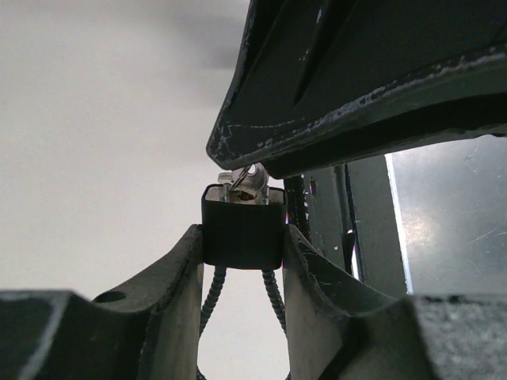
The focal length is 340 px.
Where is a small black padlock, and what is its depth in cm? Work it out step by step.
Location: (242, 222)
Opposite edges: (202, 225), (284, 228)
Apparent size = sqrt((284 - 202)^2 + (228 - 225)^2) = 82 px
Physical size: about 3.2 cm
Distance from the camera = focal length * physical size / apparent size = 340 * 3.2 / 82 = 13.3 cm
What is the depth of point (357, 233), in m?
0.397
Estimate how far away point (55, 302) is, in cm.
3.6
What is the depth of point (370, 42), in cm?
7.9
